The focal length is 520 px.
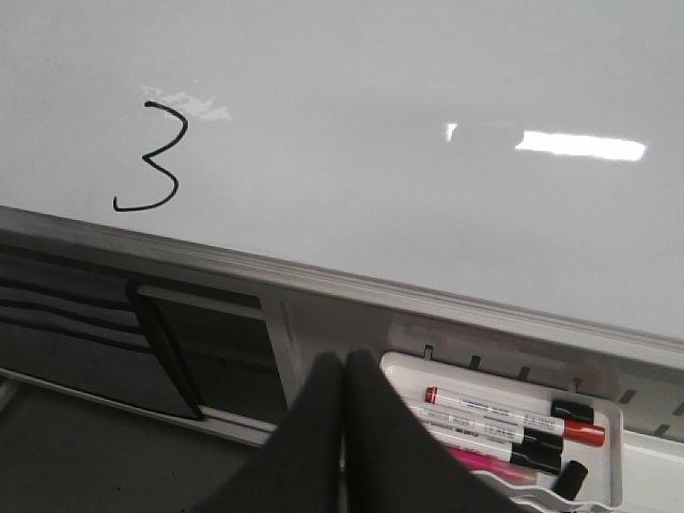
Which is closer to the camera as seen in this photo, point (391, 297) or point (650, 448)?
point (391, 297)

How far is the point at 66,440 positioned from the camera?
1175mm

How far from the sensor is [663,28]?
0.273 metres

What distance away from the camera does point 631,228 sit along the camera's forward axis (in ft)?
0.987

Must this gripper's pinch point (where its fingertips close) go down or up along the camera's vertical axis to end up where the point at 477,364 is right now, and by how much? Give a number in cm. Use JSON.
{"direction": "down", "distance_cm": 7.1}

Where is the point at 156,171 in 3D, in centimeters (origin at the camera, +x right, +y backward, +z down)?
(-13.5, -37.3, -5.2)

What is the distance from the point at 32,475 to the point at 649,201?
4.246 ft

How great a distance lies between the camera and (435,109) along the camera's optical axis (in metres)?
0.313

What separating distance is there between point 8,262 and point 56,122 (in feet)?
0.723

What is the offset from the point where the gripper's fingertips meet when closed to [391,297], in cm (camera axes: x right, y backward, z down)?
(2.9, -22.6, 0.3)

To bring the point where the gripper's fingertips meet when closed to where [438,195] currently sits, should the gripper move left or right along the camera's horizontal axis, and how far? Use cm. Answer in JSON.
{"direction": "right", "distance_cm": 5.6}

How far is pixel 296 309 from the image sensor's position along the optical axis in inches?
17.70

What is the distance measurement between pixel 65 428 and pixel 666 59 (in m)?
1.324

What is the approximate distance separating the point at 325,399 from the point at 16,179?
1.345ft

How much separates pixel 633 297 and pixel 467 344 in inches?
5.81

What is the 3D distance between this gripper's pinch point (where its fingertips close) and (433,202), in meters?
0.223

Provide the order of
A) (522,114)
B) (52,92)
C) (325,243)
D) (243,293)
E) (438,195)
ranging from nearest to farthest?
(522,114) → (438,195) → (325,243) → (52,92) → (243,293)

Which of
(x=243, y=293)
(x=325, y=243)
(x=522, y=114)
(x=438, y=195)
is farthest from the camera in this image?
(x=243, y=293)

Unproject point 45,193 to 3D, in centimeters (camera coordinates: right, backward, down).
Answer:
(-22.9, -40.1, -3.9)

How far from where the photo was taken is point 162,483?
1.101m

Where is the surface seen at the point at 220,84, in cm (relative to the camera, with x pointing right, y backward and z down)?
(-8.3, -34.6, -10.5)

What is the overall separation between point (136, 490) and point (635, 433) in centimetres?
99.9

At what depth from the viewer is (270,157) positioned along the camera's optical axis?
1.141 feet

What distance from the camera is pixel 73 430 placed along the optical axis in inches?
46.90

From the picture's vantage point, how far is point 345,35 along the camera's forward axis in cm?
31.7

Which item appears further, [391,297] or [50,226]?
[50,226]
